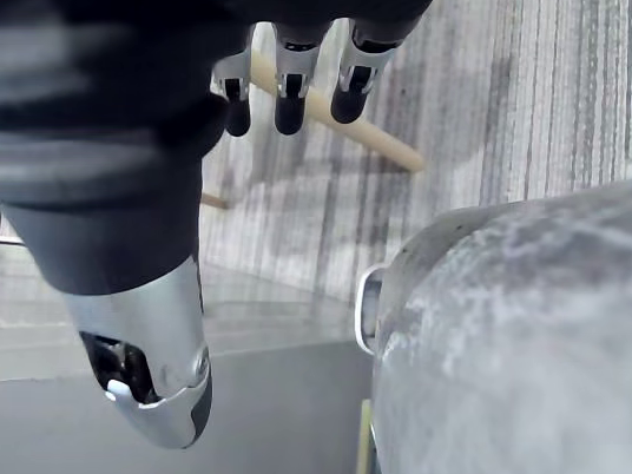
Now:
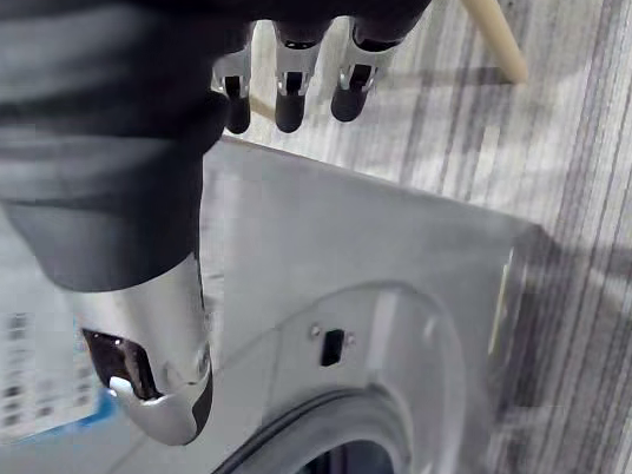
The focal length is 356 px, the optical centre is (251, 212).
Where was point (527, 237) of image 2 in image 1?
hidden
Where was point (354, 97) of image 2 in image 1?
on the gripper
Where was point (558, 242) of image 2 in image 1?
hidden
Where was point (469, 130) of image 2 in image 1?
[375, 219]
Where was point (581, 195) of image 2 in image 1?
hidden
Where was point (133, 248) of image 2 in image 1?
on the gripper
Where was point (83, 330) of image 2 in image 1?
on the gripper
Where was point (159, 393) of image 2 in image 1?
on the gripper
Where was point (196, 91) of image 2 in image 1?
on the gripper
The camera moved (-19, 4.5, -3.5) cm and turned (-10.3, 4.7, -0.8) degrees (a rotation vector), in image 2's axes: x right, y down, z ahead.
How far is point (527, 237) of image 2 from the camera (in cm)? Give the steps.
Match in image 1: hidden, so can't triangulate
Depth ≈ 46.5 cm
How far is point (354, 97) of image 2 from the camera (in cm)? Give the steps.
Match in image 1: it moves with the camera, so can't triangulate
Depth ≈ 15.8 cm
